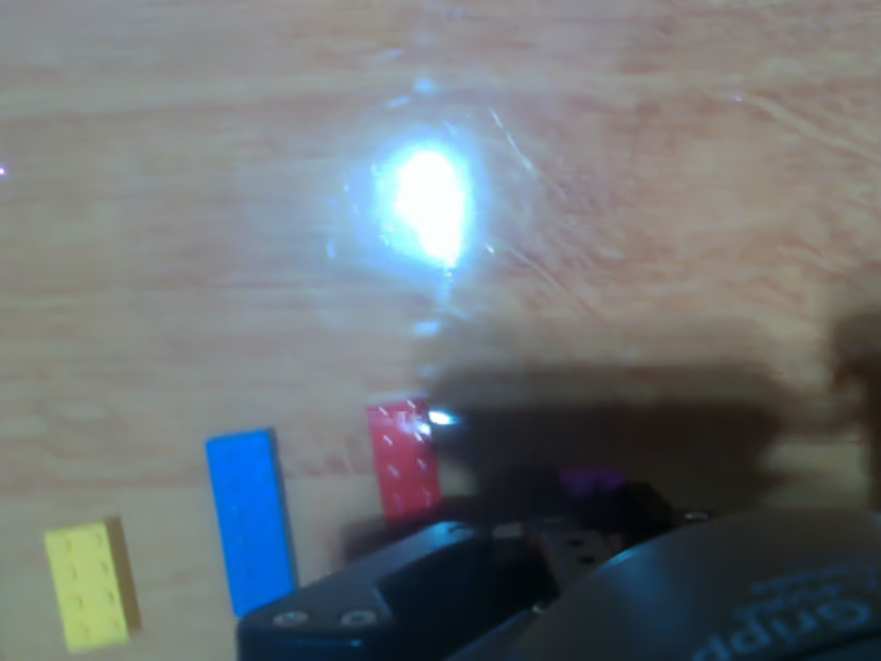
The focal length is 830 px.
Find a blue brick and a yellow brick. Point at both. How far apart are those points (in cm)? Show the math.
Blue brick: pixel (241, 452), depth ≈ 21.7 cm
Yellow brick: pixel (87, 548), depth ≈ 21.5 cm
Difference in the image plane ≈ 4.6 cm
Depth difference = 21.7 - 21.5 = 0.2 cm
Distance = √(difference in the image plane² + depth difference²) = √(4.6² + 0.2²) = 4.6 cm
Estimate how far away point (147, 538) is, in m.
0.227
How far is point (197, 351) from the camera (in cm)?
22.5
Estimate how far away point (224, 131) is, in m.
0.222
